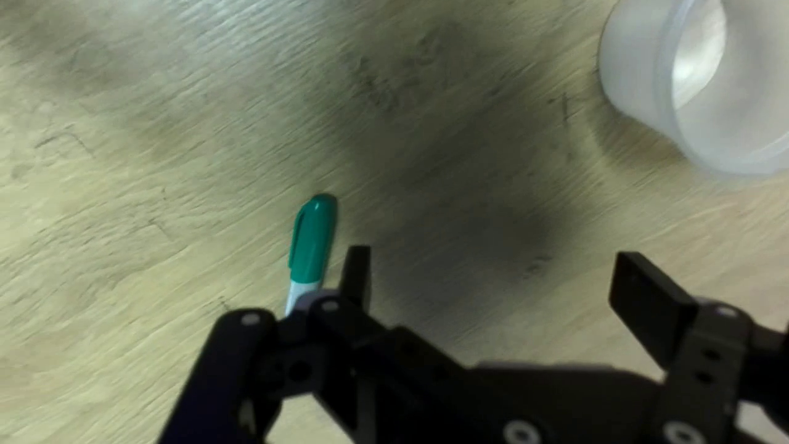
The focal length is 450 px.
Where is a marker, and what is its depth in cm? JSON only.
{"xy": [316, 219], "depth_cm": 25.9}
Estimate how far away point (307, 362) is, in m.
0.115
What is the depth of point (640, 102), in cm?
23.2
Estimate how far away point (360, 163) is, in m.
0.265
